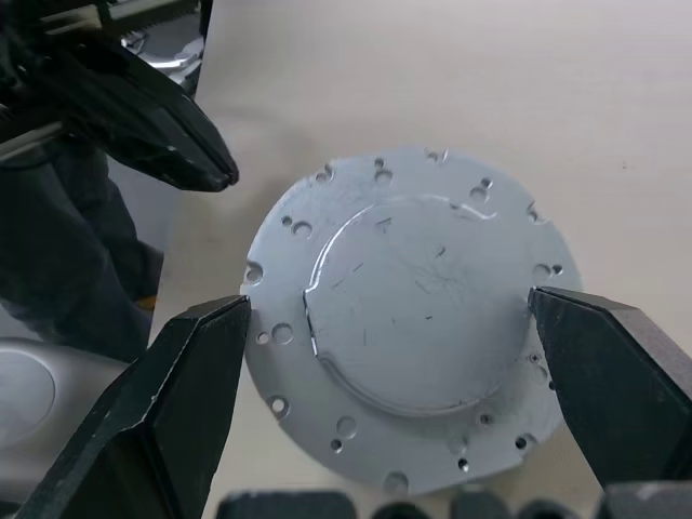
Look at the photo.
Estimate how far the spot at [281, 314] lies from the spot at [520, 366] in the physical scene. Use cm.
Around 5.7 cm.
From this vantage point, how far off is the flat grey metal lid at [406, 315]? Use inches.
Around 3.9 in.
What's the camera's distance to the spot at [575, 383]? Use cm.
Around 8.1 cm.
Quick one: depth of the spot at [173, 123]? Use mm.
Around 135 mm.
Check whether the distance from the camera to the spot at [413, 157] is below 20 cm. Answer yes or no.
Yes.
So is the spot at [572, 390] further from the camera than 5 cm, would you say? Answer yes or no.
Yes.
